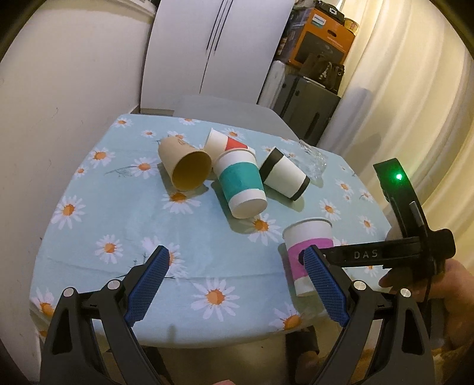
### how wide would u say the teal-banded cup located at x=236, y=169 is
Best guess: 5.7 centimeters.

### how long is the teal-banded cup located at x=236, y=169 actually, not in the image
10.8 centimeters, roughly.

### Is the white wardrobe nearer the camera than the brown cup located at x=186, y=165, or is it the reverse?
I'd say the brown cup.

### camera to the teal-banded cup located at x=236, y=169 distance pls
About 26.4 centimeters from the camera.

